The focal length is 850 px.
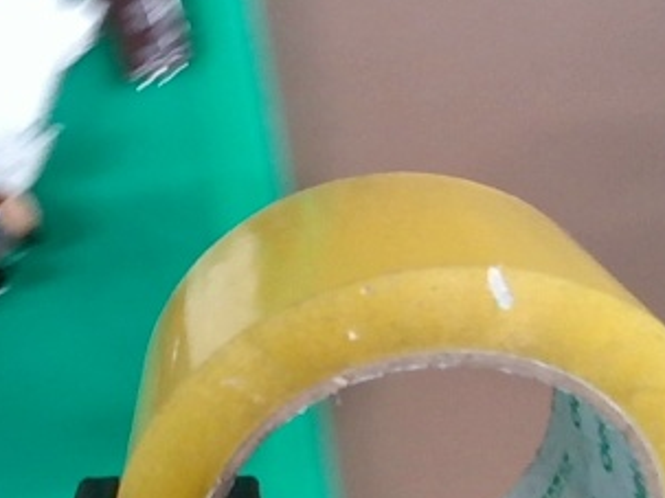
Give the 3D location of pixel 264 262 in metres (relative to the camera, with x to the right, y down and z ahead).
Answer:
(-0.012, 0.002, 0.150)

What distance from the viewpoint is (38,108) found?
0.957ft

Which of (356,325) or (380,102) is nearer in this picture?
(356,325)

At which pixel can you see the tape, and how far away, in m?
(437,306), 0.132 m

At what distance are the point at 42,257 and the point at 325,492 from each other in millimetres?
153

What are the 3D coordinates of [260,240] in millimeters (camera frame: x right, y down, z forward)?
(-14, -2, 160)

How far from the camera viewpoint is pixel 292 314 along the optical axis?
131 millimetres

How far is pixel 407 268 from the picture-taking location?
5.14 inches

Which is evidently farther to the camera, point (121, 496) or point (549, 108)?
point (549, 108)

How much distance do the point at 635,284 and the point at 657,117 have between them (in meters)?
0.073

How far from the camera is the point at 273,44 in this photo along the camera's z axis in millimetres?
332

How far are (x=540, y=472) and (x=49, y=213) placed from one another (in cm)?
21.8

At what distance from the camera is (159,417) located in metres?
0.134

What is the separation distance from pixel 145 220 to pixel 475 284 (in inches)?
9.13

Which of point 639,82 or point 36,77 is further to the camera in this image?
point 639,82

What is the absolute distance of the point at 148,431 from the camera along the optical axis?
13.5cm

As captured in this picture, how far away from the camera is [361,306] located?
13.1cm

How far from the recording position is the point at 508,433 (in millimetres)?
401
